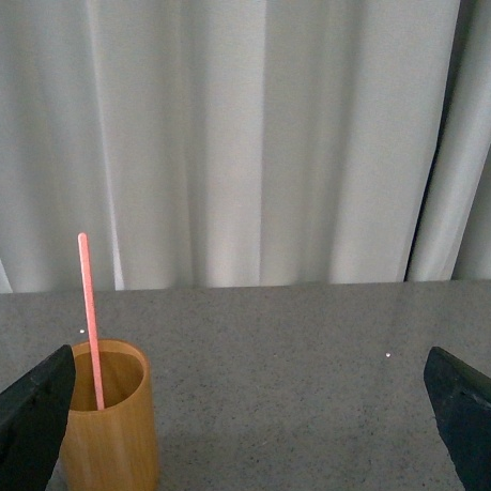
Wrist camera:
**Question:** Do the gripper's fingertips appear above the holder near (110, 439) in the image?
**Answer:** yes

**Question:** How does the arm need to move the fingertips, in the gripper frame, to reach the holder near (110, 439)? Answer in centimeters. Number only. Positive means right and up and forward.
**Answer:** [-7.7, -19.2, 12.4]

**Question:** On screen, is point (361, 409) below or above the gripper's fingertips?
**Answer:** below

